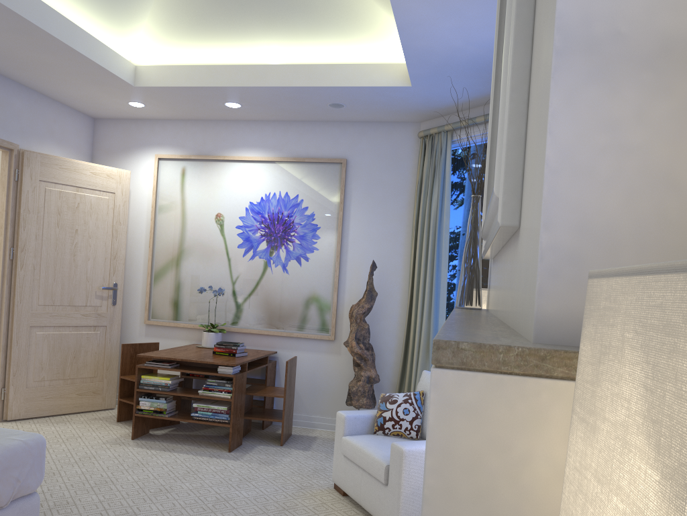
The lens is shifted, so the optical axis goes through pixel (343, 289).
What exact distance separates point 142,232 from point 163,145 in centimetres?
77

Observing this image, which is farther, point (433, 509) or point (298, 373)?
point (298, 373)

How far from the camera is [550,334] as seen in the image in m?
0.62

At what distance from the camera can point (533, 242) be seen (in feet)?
2.23

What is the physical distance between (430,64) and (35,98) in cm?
306

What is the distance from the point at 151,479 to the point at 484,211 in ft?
8.71

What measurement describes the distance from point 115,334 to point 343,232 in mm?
2101

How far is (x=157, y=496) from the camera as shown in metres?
3.14

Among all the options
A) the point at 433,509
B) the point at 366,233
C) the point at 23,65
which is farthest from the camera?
the point at 366,233

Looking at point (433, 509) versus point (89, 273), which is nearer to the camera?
point (433, 509)

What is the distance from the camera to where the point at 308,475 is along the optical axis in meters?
3.66

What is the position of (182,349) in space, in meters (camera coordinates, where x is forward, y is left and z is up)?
(4.60, 1.24, -0.46)

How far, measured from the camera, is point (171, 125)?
16.8 ft

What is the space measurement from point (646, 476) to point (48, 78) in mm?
4787

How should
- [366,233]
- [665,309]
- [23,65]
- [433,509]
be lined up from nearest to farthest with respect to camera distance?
1. [665,309]
2. [433,509]
3. [23,65]
4. [366,233]

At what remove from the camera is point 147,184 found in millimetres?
5150

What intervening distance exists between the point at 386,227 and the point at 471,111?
1.08 meters

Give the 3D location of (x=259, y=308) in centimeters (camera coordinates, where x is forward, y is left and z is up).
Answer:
(493, 69, -15)

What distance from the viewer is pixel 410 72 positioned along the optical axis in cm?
363

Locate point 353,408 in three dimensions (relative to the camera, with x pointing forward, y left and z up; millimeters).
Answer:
(4780, -84, -955)

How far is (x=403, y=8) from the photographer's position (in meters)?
2.80

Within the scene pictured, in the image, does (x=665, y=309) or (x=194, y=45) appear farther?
(x=194, y=45)

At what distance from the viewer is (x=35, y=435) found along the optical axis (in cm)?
237
